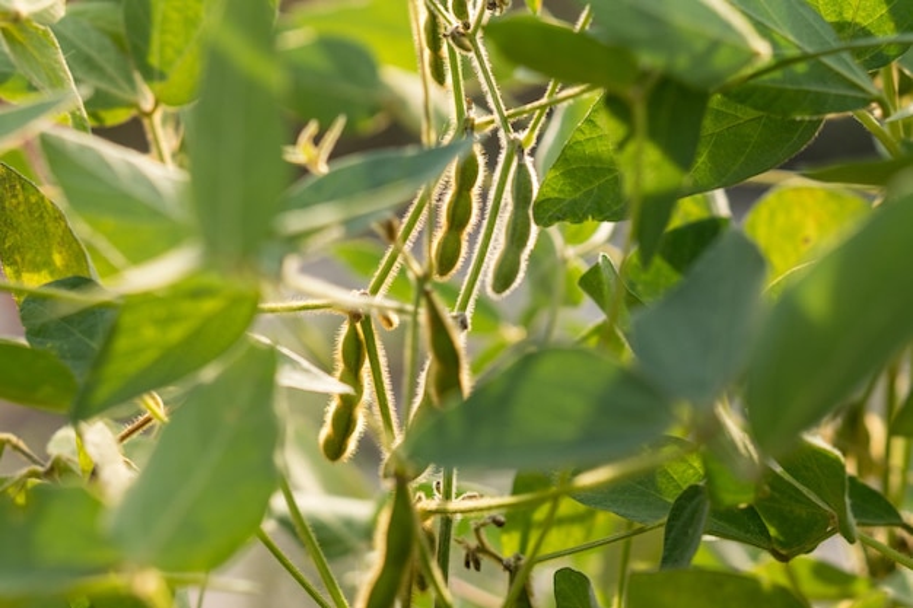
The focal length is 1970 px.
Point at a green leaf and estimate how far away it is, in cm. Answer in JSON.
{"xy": [546, 416], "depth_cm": 54.6}
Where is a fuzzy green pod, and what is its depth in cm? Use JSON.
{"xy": [517, 231], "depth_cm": 71.1}
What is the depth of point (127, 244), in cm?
56.8
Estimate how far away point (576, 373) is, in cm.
55.2
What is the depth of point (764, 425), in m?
0.552
